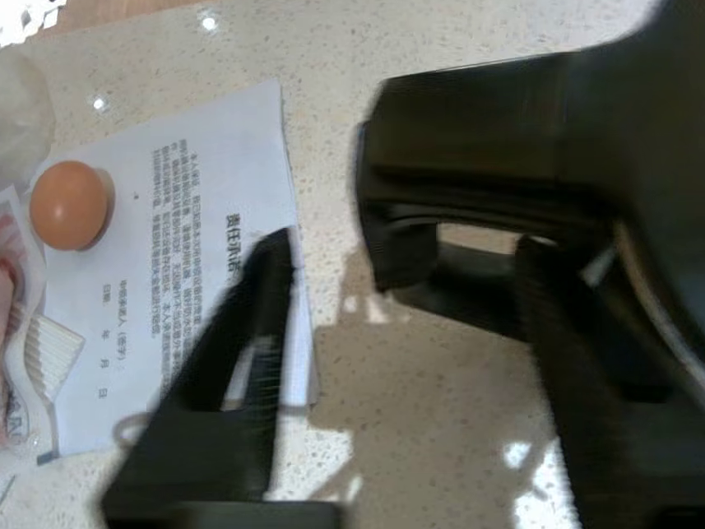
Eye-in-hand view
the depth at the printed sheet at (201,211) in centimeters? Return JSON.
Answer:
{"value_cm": 33.5}
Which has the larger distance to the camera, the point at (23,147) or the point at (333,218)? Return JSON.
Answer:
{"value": "point at (23,147)"}
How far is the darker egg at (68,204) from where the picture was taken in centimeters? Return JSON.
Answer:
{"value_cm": 33.1}
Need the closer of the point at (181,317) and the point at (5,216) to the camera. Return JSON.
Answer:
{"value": "point at (181,317)"}
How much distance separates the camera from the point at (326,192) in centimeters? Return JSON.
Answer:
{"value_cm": 31.3}
